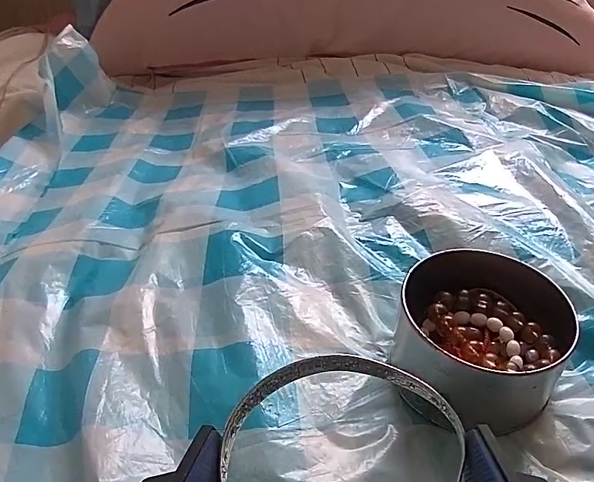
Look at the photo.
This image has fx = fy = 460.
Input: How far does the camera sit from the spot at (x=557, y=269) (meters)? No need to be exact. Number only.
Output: 0.28
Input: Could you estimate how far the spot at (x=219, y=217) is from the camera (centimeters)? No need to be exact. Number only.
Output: 35
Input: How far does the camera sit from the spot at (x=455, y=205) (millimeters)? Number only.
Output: 350
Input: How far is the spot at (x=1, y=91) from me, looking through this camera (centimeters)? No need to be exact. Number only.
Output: 58
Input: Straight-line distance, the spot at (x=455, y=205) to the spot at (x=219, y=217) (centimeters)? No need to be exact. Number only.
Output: 19
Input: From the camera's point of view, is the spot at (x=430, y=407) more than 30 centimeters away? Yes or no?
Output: no
